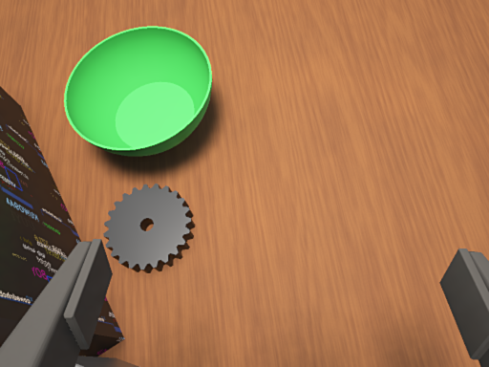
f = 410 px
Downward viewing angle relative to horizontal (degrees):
65
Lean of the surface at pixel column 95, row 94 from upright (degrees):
30
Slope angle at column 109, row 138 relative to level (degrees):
54
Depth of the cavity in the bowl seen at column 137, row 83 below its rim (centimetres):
3
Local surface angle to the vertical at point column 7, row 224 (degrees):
0
